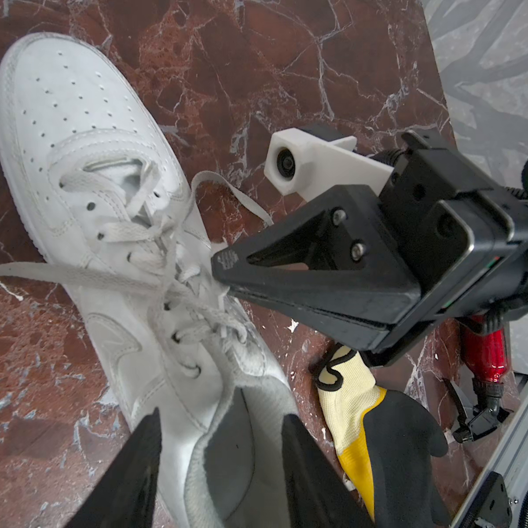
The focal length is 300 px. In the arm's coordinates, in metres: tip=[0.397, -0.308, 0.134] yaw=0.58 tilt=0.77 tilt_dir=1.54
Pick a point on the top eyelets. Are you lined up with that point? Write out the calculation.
Top eyelets: at (177, 337)
Spot straight below the gripper: (197, 418)
Gap right in the picture: about -0.005 m
Gap up in the picture: about 0.026 m
Picture right, in the arm's axes = (cos(yaw), sin(yaw)) = (cos(0.58), sin(0.58)) = (0.836, 0.548)
Picture up, in the arm's axes = (-sin(yaw), cos(yaw)) = (-0.548, 0.836)
Move = gap right * picture right + gap up * picture up = -0.005 * (0.836, 0.548) + 0.026 * (-0.548, 0.836) = (-0.018, 0.019) m
Goal = tip + move = (0.397, -0.308) + (-0.018, 0.019) = (0.379, -0.289) m
Length of the move = sqrt((-0.018)^2 + 0.019^2) = 0.026 m
Lined up (within 0.02 m)? 0.026 >= 0.02, so no
